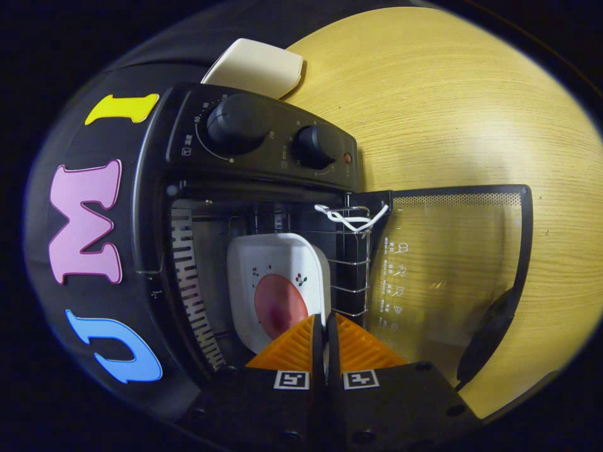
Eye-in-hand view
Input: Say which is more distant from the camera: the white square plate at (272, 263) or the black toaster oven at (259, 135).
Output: The white square plate, by depth.
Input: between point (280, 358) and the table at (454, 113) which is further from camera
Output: I think the table at (454, 113).
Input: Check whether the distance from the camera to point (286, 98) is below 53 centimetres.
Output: yes
